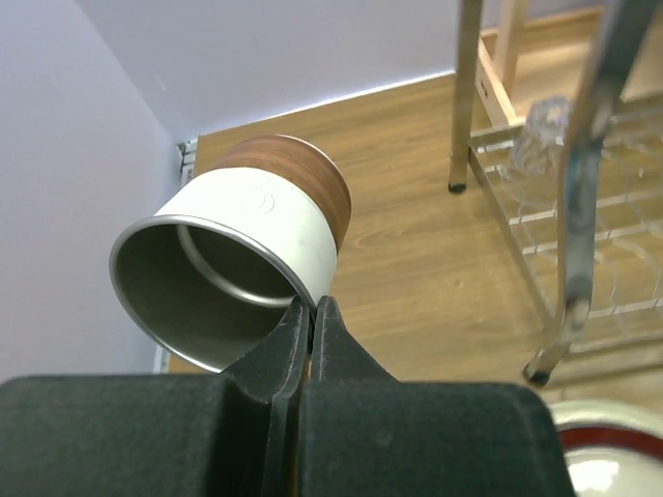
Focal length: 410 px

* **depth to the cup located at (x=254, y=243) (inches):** 4.8
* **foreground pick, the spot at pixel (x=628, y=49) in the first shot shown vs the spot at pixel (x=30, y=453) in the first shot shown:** spot at pixel (x=30, y=453) in the first shot shown
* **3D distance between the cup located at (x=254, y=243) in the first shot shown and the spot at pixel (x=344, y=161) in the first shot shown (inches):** 20.6
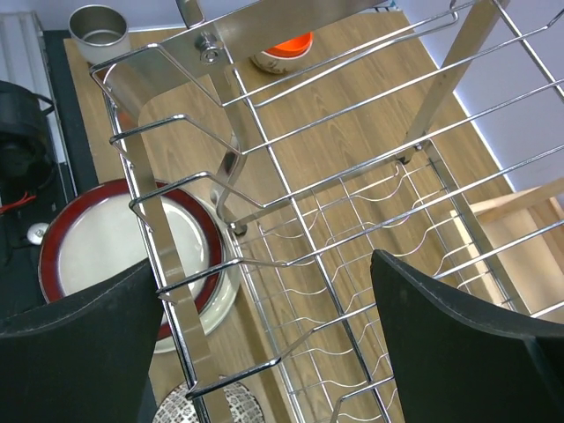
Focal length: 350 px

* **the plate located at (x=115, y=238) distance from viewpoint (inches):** 16.4
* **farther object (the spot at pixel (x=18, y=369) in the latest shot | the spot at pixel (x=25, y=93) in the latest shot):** spot at pixel (x=25, y=93) in the latest shot
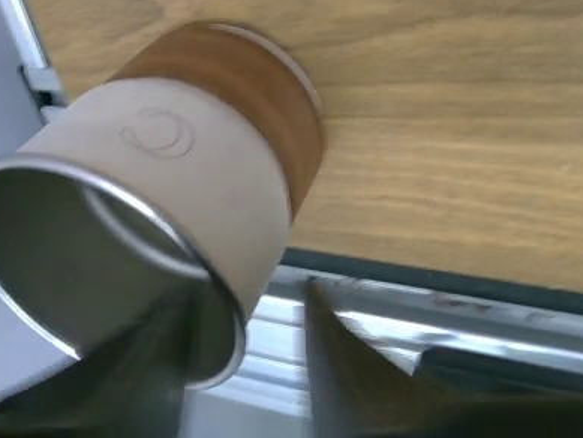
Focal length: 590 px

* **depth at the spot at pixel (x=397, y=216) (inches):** 8.0
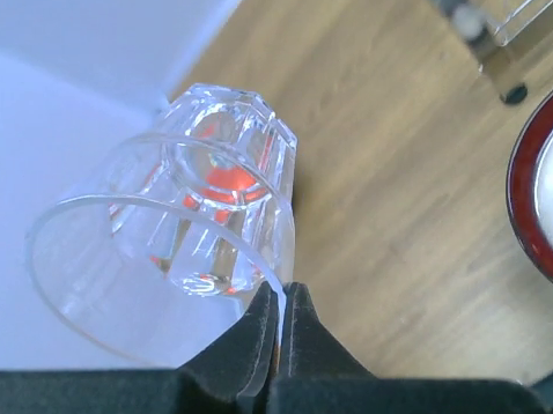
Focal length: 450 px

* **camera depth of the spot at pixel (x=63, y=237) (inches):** 5.5
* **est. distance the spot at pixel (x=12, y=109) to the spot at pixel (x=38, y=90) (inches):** 3.3
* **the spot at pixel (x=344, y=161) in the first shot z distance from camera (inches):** 24.6
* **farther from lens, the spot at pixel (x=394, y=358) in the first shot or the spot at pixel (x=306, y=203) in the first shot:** spot at pixel (x=394, y=358) in the first shot
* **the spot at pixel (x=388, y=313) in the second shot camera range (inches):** 4.9
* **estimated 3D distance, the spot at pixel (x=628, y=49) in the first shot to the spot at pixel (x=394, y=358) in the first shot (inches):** 13.4
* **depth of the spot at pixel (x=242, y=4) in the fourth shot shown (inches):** 30.0
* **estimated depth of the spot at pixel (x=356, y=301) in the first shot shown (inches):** 19.2
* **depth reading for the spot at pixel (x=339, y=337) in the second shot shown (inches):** 19.2
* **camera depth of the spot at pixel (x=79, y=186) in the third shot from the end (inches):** 18.8
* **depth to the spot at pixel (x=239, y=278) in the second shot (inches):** 18.3
